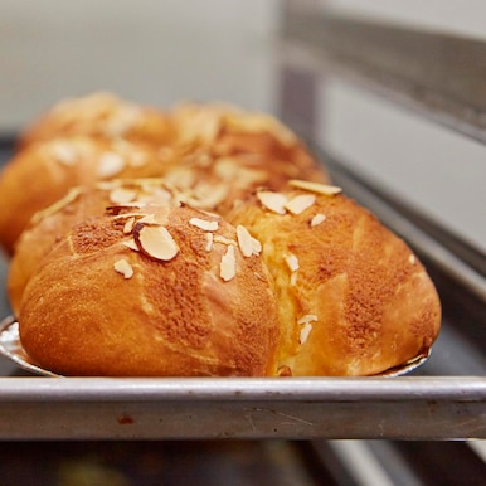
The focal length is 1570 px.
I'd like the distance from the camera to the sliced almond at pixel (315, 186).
48.0 centimetres
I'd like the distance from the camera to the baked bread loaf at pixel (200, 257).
43.4 centimetres
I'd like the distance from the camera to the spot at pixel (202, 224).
44.6 centimetres
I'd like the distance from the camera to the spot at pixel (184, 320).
42.5 centimetres
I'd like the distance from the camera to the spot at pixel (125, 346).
42.3 centimetres
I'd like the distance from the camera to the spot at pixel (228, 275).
43.0 centimetres
